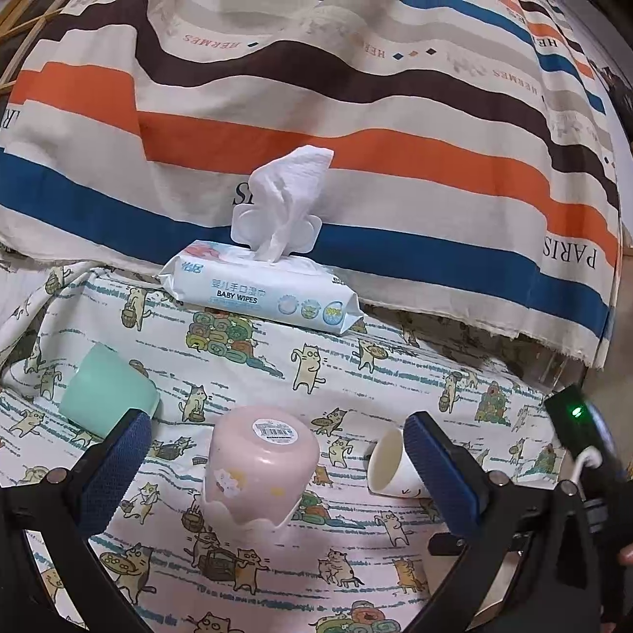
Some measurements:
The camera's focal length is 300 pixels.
From which side should air be blown at the mint cup near (105, 387) to move it away from the photo's middle, left or right?
=> right
Slicing the image top to bottom at a point between the baby wipes pack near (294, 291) and the mint cup near (105, 387), would the baby wipes pack be in the left or right half?
=> right
Relative to the striped cloth near (470, 196), is the camera's pointing error a rightward one?
=> no
